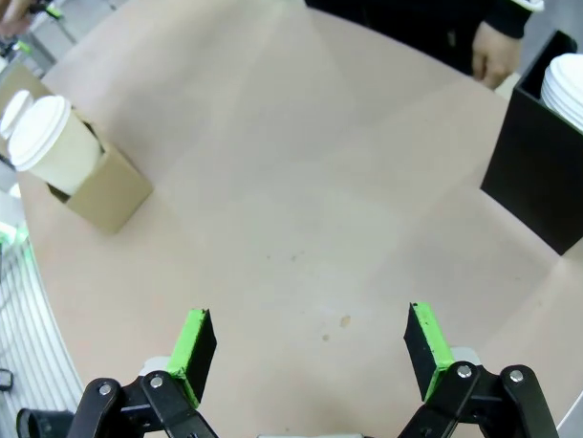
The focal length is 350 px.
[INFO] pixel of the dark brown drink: Not in the image.
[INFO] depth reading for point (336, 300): 306 mm.
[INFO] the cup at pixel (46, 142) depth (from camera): 274 mm.
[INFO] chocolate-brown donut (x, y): No chocolate-brown donut visible.
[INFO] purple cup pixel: Not in view.
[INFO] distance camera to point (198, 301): 341 mm.
